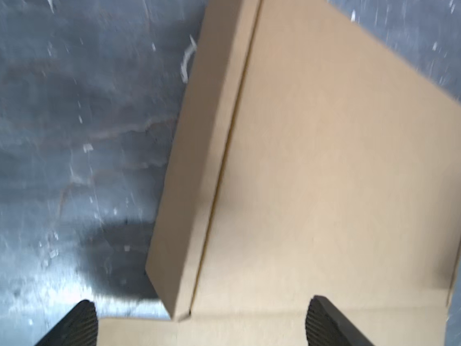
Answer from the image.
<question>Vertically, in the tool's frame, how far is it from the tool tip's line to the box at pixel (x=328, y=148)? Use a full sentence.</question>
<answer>In the gripper's frame, the box at pixel (x=328, y=148) sits relative to its pointing line, up or down, at 2.2 centimetres up.</answer>
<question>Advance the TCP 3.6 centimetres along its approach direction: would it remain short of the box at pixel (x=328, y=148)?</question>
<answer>yes</answer>
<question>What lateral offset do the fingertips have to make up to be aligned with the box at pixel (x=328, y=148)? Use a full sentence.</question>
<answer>To be in line with the box at pixel (x=328, y=148), the fingertips should slide 7.4 centimetres right.</answer>
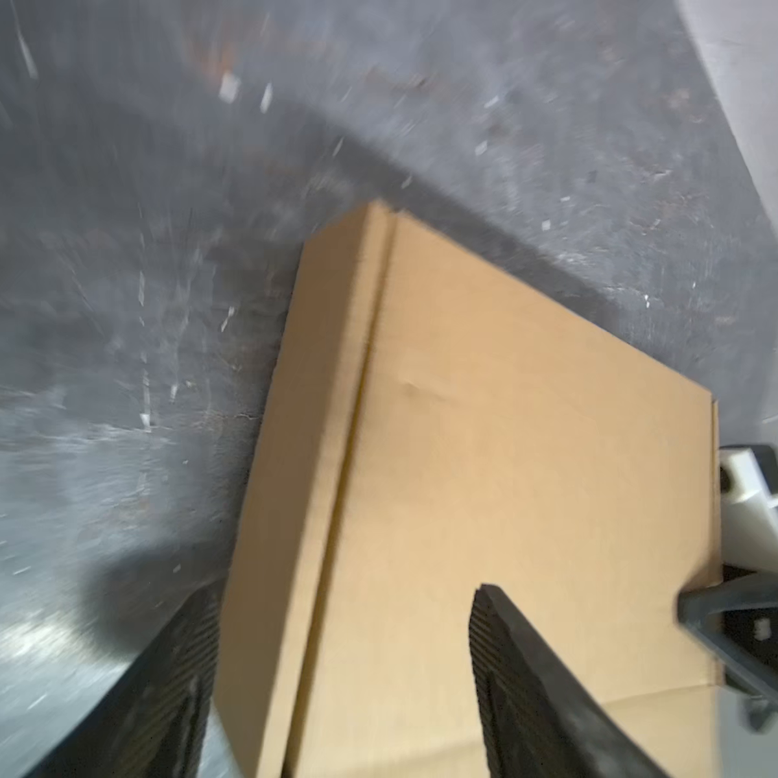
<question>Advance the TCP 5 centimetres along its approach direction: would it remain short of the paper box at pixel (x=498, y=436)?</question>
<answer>yes</answer>
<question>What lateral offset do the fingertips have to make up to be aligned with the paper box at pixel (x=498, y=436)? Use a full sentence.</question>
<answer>To be in line with the paper box at pixel (x=498, y=436), the fingertips should slide 5.7 centimetres right.</answer>
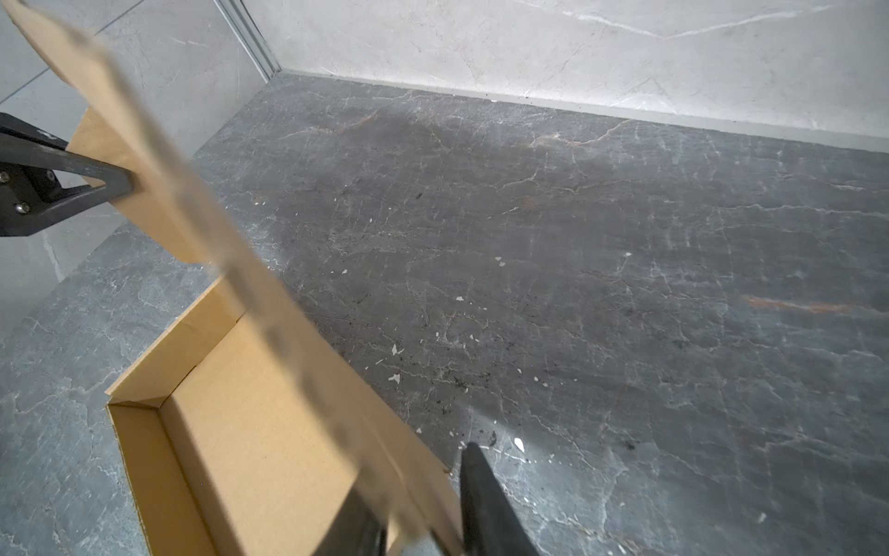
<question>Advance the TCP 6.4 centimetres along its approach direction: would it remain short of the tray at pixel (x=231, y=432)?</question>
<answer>yes</answer>
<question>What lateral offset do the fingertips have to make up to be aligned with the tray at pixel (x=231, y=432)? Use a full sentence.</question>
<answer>To be in line with the tray at pixel (x=231, y=432), the fingertips should slide 17.7 centimetres left.</answer>
